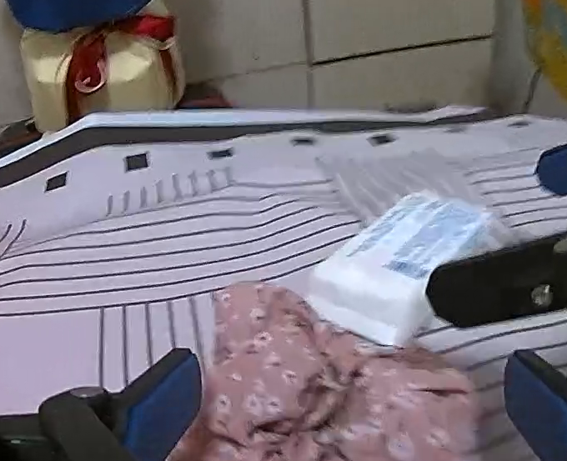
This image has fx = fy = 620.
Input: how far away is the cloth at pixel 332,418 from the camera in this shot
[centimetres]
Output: 17.7 centimetres.
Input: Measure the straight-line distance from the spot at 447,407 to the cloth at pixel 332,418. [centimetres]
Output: 3.4 centimetres.
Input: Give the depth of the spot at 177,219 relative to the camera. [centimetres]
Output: 31.9 centimetres.
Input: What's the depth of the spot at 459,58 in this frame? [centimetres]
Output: 103.2 centimetres.
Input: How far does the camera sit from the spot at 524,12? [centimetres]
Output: 76.5 centimetres.
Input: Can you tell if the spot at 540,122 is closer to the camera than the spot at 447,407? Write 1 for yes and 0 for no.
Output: 0
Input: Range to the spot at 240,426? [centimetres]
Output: 17.4 centimetres.
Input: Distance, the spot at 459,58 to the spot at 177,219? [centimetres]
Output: 85.2 centimetres.
